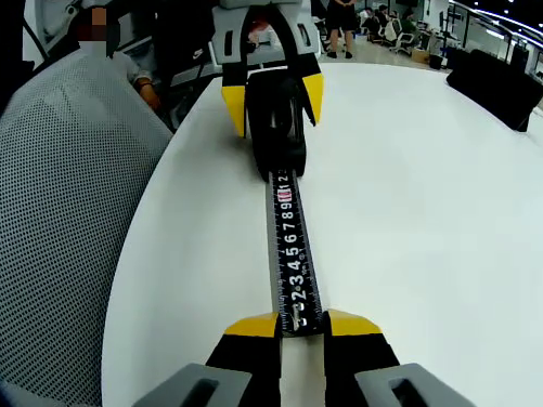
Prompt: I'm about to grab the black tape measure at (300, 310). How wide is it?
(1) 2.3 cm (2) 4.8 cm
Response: (1)

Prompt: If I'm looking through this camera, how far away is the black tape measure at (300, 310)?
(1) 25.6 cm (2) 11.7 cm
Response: (2)

